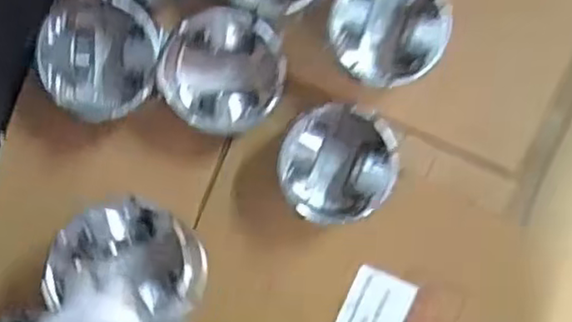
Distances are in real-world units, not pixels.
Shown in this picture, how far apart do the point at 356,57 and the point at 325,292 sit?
236 mm

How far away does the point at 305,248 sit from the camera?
2.162 ft

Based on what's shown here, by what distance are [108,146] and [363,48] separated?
256 mm

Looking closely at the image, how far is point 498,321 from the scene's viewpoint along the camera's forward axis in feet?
2.096

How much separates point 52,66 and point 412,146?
13.20 inches

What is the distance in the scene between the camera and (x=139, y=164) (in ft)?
2.103

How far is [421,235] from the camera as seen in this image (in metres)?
0.654

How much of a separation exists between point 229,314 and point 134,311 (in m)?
0.217

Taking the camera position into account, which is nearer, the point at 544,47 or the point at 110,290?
the point at 110,290

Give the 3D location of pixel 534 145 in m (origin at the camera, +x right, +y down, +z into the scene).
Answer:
(0.245, -0.016, 0.639)

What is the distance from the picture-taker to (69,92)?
0.575 m

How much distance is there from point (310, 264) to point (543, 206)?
0.239 m

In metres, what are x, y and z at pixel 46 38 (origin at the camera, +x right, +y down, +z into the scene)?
(-0.197, -0.101, 0.559)

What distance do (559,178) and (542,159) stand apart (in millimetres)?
27

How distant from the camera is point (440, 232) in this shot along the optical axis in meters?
0.650

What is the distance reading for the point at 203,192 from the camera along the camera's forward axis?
64.2 centimetres

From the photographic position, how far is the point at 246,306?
65.8cm

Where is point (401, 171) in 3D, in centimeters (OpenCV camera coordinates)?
(11.5, 1.1, 65.1)

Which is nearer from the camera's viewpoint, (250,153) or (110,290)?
(110,290)

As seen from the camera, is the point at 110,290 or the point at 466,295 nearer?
the point at 110,290

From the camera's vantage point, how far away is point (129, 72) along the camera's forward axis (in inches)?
22.37
